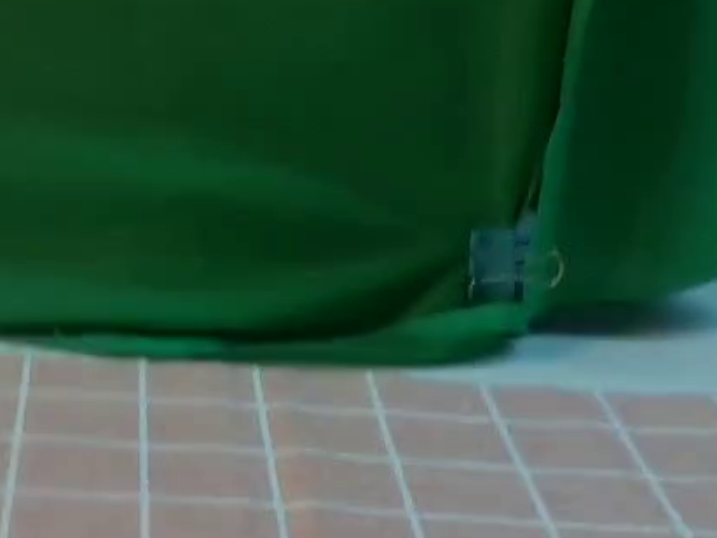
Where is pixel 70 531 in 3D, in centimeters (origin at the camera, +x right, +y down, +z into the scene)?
(-9.6, 8.9, 52.3)

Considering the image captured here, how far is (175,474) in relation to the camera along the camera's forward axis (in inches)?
22.44

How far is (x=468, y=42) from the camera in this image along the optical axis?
26.54 inches

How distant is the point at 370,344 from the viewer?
0.685m

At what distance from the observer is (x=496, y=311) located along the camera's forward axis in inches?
27.68

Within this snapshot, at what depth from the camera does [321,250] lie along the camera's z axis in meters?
0.685

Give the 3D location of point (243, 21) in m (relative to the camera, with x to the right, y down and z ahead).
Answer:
(-0.046, -0.101, 0.643)

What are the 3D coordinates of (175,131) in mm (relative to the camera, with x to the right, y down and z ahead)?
(-76, -57, 657)

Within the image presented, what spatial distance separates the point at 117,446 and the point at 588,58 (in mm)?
265

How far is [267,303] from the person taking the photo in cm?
67.9

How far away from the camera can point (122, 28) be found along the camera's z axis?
63.5 cm

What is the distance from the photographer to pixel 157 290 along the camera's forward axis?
670 millimetres

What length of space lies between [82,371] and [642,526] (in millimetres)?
223

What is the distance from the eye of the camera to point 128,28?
636 mm

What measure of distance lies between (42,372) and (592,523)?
0.723ft
